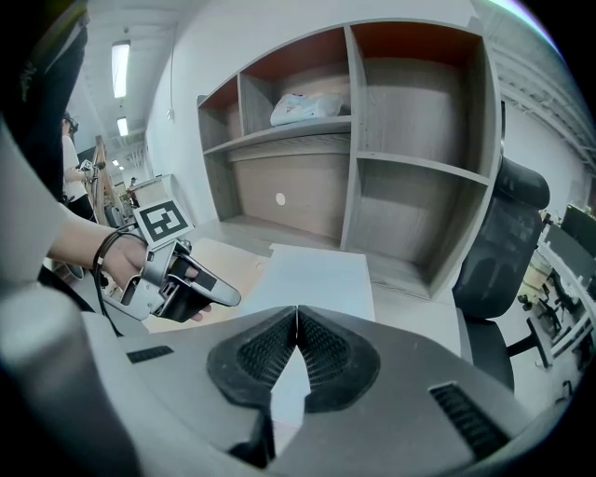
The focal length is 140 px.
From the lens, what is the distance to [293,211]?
543 mm

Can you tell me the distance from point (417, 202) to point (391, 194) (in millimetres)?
72

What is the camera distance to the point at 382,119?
247 mm

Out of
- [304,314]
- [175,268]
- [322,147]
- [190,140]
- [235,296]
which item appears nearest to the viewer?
[304,314]

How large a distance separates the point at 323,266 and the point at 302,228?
0.930ft

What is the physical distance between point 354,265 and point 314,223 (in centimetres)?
26.0

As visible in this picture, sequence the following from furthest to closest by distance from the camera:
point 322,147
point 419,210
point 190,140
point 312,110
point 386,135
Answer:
point 190,140
point 322,147
point 419,210
point 386,135
point 312,110

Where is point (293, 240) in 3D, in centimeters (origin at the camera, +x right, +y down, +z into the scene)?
(-1.3, 0.8, 49.2)

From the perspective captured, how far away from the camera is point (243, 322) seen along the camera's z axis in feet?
0.242

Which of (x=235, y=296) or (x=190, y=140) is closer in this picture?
(x=235, y=296)

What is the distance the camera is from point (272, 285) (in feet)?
0.868

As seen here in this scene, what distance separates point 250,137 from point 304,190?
239 millimetres

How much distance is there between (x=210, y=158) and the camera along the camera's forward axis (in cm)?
52.6

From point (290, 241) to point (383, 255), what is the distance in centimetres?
31.0

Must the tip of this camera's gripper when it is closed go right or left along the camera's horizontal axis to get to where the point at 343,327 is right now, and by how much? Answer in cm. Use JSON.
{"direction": "right", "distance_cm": 3.2}

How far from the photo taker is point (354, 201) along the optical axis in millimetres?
286

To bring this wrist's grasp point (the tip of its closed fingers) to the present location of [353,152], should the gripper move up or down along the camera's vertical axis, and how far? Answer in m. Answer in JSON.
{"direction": "up", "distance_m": 0.211}

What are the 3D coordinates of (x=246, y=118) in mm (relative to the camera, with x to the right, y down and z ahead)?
(-147, -344, 319)

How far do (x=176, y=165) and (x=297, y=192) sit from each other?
1.590 metres

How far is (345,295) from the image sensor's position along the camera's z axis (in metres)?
0.227

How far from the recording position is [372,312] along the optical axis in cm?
19.1

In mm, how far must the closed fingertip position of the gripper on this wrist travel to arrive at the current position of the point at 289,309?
9

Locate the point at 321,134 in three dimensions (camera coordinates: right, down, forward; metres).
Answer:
(0.067, -0.287, 0.334)

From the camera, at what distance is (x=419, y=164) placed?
17.1 cm

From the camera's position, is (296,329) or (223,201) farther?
(223,201)

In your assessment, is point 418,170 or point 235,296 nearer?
point 235,296

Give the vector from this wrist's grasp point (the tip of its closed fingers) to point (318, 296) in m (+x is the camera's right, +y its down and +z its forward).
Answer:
(0.044, 0.048, 0.125)
